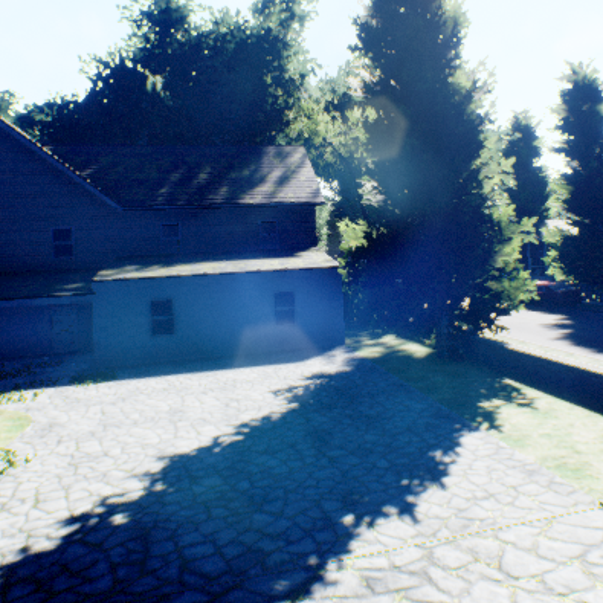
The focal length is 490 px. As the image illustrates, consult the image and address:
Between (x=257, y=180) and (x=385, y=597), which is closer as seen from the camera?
(x=385, y=597)

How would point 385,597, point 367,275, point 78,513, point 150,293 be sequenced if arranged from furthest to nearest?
point 150,293 → point 367,275 → point 78,513 → point 385,597

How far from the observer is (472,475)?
28.1 ft

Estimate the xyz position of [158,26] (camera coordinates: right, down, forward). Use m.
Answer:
(-11.81, -22.64, 38.04)

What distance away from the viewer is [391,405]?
1274 cm

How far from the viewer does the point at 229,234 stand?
25.7 metres

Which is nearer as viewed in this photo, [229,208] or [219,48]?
[229,208]

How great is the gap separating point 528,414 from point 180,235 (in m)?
19.0

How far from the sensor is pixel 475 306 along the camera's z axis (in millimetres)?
15493

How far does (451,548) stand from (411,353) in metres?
12.7

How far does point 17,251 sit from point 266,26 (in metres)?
25.6

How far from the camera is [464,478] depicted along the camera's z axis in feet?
27.8

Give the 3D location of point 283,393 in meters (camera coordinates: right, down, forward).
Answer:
(-0.48, 2.52, 14.65)

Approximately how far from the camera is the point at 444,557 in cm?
643

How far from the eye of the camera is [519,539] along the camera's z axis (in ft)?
21.8

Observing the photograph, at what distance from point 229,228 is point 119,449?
16.1 m

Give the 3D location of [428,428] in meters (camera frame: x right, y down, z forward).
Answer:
(2.77, 2.66, 10.94)

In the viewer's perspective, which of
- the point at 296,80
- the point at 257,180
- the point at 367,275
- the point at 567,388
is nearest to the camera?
the point at 567,388

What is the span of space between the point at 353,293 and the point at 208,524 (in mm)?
20295

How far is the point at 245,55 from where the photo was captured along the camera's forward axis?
36.4 metres

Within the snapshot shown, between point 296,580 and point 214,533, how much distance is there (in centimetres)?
169

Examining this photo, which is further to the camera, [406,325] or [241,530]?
[406,325]

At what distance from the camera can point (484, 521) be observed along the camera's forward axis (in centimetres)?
718
